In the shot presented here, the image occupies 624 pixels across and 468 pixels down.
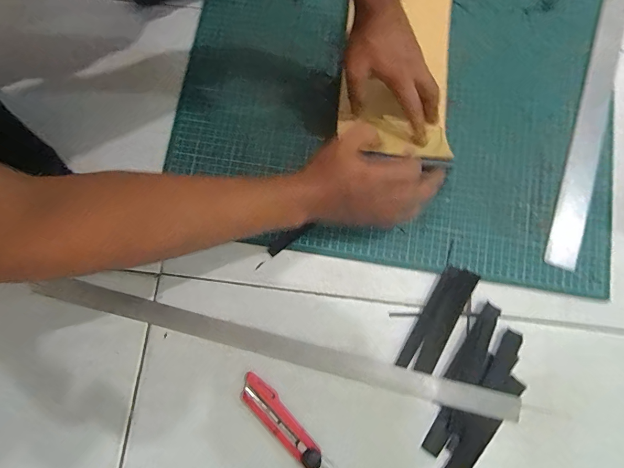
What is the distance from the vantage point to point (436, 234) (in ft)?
1.476

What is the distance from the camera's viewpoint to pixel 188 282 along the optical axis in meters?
0.444

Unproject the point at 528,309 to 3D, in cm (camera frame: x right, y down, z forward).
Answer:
(27.2, 9.5, 43.0)

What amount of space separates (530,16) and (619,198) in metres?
0.297

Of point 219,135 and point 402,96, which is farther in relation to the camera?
point 219,135

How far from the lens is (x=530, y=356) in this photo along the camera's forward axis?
421 millimetres

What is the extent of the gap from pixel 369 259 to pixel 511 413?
248 millimetres

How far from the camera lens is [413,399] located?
1.352 feet

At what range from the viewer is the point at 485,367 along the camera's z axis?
41.9cm

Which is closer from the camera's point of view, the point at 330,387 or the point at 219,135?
the point at 330,387

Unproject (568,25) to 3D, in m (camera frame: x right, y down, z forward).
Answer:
(0.382, -0.310, 0.508)

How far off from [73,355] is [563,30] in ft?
2.687

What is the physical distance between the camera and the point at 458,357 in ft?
1.388

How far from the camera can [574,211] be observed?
45.7cm

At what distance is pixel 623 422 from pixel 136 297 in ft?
2.043

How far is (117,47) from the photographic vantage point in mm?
517

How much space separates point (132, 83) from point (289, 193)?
334 mm

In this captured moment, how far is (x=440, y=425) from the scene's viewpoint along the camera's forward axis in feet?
1.346

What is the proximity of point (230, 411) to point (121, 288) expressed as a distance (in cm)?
20.8

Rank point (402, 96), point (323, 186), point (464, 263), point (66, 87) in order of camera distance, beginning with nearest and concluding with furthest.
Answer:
point (323, 186) < point (402, 96) < point (464, 263) < point (66, 87)

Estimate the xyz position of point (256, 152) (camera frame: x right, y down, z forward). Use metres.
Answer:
(-0.077, -0.112, 0.471)

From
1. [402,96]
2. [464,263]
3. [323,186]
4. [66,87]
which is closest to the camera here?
[323,186]

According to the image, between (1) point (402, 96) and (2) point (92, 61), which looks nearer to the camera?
(1) point (402, 96)
